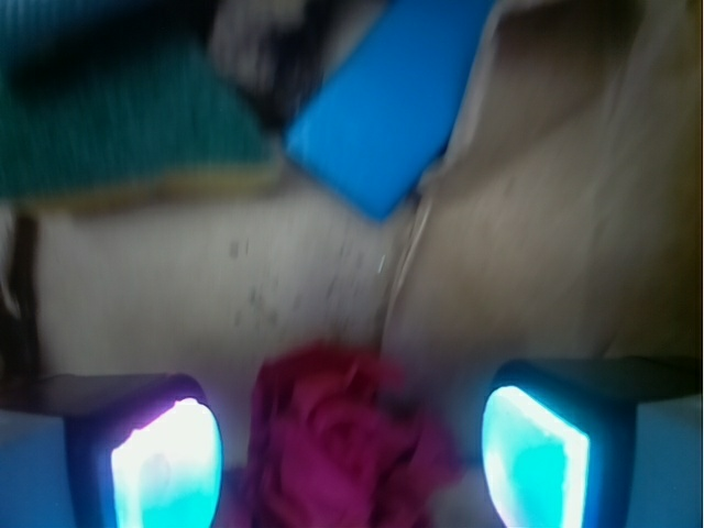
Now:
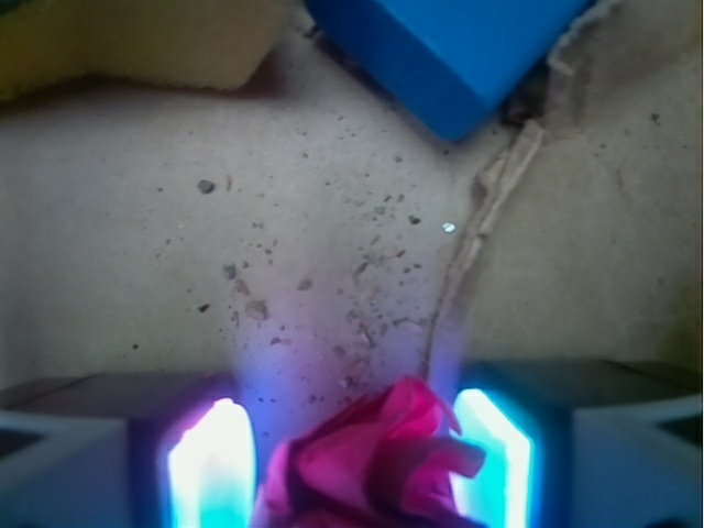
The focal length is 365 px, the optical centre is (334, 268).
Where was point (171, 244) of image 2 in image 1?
[216, 291]
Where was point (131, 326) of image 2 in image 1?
[197, 341]
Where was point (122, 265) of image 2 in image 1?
[188, 306]
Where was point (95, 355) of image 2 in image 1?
[176, 360]
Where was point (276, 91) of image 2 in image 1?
[270, 194]
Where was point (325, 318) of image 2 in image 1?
[311, 327]
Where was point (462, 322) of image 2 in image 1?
[392, 323]
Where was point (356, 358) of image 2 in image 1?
[331, 348]
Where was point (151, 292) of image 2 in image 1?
[207, 320]
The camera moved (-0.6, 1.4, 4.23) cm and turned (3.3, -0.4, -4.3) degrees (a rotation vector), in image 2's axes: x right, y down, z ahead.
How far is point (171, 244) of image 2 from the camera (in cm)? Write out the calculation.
Same point in image 1: (216, 291)
Lens distortion: small
Corrected for the turn = (216, 291) rotated by (-3.3, 0.4, 4.3) degrees = (216, 303)
Shift in y = 303 − 244 = 59 px
Pixels from centre = 303 − 268 = 35 px
Depth = (focal length × move down − pixels from centre × move ahead) / shift = (365 × 1.4 − 35 × 4.23) / 59 = (511 − 148.05) / 59 = 362.95 / 59 = 6.2 cm
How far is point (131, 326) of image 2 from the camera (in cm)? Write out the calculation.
Same point in image 1: (197, 341)
Lens distortion: small
Corrected for the turn = (197, 341) rotated by (-3.3, 0.4, 4.3) degrees = (192, 352)
Shift in x = 192 − 131 = 61 px
Pixels from centre = 192 − 334 = -142 px
Depth = (focal length × move right − pixels from centre × move ahead) / shift = (365 × (-0.6) − (-142) × 4.23) / 61 = (-219 − (-600.66)) / 61 = 381.66 / 61 = 6.3 cm
